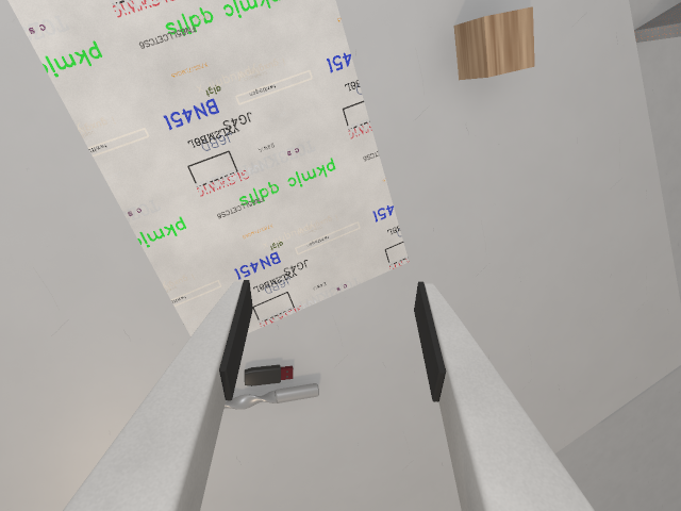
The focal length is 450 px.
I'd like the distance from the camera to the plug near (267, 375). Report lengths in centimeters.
41.4 centimeters
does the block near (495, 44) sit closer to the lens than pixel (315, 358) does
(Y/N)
Y
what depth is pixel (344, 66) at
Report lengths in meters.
0.357 meters
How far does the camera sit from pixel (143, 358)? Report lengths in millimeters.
382 millimeters
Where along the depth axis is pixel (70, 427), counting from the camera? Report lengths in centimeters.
38.2 centimeters
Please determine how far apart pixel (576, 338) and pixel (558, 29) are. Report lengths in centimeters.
33.9 centimeters
